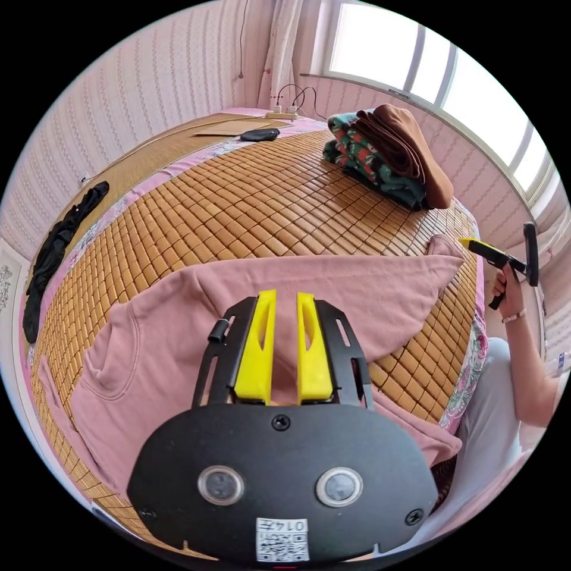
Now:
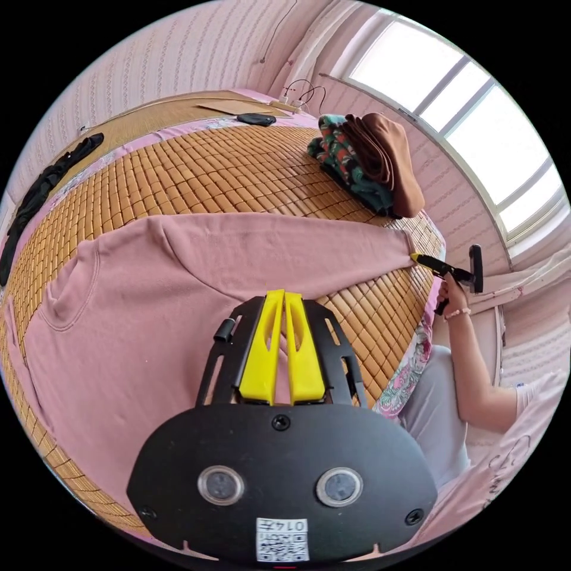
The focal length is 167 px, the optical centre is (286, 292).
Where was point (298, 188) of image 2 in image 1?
[330, 200]
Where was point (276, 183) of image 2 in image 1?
[307, 200]
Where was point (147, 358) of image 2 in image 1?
hidden
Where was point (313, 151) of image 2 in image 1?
[329, 156]
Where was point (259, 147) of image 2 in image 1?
[275, 163]
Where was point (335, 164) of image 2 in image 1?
[358, 165]
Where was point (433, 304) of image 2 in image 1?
[481, 293]
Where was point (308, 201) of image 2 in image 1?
[345, 213]
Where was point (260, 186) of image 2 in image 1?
[293, 207]
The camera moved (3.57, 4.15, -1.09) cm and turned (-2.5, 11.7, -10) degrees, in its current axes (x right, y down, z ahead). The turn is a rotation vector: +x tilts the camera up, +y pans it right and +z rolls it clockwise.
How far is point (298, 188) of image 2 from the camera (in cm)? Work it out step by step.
Match in image 1: (330, 200)
Lens distortion: too large to triangulate
Depth ≈ 34.4 cm
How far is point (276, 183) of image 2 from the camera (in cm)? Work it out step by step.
Match in image 1: (307, 200)
Lens distortion: too large to triangulate
Depth ≈ 32.6 cm
